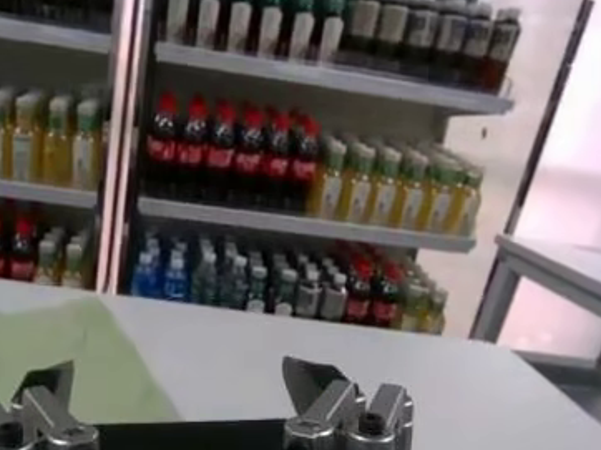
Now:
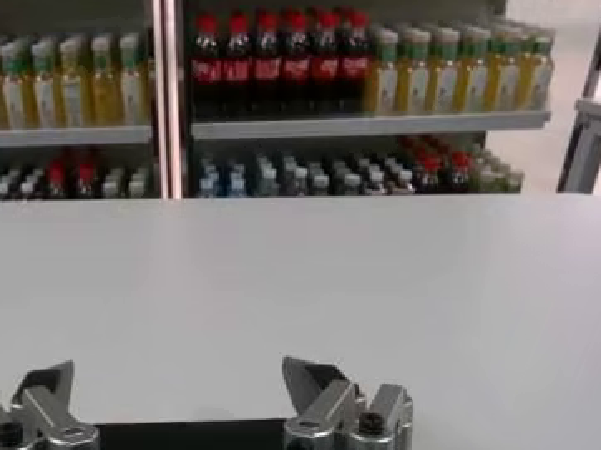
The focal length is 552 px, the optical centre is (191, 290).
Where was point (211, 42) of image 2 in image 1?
[168, 122]
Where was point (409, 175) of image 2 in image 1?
[343, 278]
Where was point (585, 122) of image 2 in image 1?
[503, 256]
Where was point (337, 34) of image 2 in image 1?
[291, 135]
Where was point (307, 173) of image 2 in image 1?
[247, 262]
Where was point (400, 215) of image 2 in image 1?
[325, 342]
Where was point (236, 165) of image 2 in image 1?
[178, 242]
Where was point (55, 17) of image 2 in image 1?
[17, 70]
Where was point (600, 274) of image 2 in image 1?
[510, 442]
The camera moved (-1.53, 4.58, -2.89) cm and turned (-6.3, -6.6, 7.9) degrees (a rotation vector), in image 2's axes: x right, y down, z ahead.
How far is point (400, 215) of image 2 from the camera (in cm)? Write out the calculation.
Same point in image 1: (325, 342)
Lens distortion: small
With the camera's turn undone = (325, 342) rotated by (6.3, 6.6, -7.9) degrees = (396, 258)
Shift in y = 258 − 215 = 43 px
Pixels from centre = 258 − 290 = -32 px
Depth = (focal length × move down − pixels from centre × move ahead) / shift = (552 × 4.58 − (-32) × (-2.89)) / 43 = (2528.16 − 92.48) / 43 = 2435.68 / 43 = 56.6 cm
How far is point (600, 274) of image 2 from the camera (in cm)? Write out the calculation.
Same point in image 1: (510, 442)
Lens distortion: small
With the camera's turn undone = (510, 442) rotated by (6.3, 6.6, -7.9) degrees = (609, 336)
Shift in y = 336 − 274 = 62 px
Pixels from centre = 336 − 290 = 46 px
Depth = (focal length × move down − pixels from centre × move ahead) / shift = (552 × 4.58 − 46 × (-2.89)) / 62 = (2528.16 − (-132.94)) / 62 = 2661.1 / 62 = 42.9 cm
